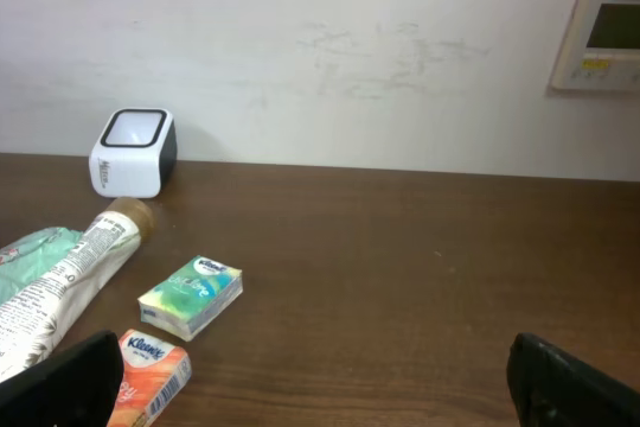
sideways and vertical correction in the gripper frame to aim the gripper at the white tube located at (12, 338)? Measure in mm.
209 mm left and 119 mm down
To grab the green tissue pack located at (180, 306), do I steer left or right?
left
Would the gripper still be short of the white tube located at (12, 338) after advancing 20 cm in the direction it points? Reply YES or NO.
NO
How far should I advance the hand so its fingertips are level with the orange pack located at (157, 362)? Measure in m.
0.12 m
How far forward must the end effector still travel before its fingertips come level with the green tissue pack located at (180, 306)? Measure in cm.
17 cm
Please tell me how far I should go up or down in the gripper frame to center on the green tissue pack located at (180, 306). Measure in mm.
123 mm down
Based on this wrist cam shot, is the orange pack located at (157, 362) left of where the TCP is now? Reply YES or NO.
YES
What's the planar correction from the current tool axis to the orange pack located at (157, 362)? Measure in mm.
106 mm left and 132 mm down
